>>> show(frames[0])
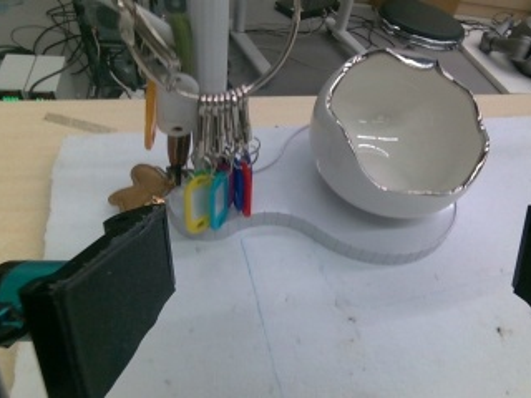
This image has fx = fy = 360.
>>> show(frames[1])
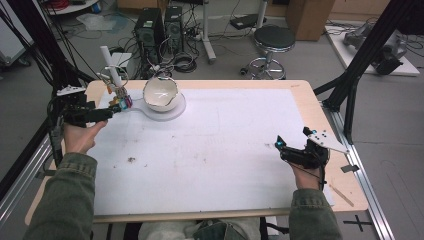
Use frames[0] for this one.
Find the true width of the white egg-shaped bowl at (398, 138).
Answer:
about 12.6cm
